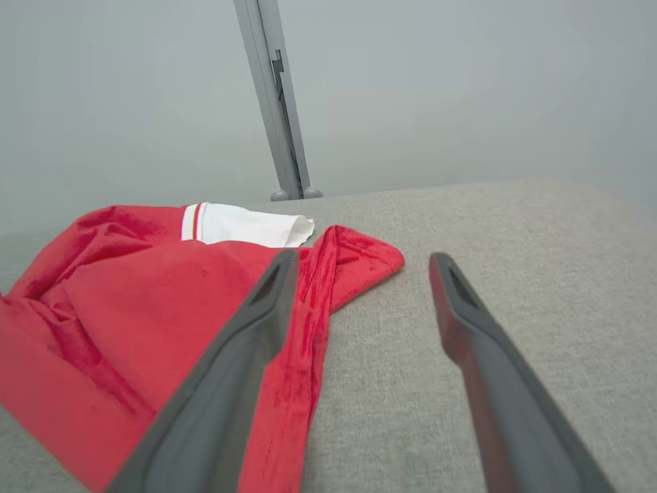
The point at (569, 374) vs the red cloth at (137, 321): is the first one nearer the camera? yes
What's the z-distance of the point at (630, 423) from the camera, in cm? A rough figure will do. It's about 15cm away.
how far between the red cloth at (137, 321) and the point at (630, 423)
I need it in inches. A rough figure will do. About 11in.
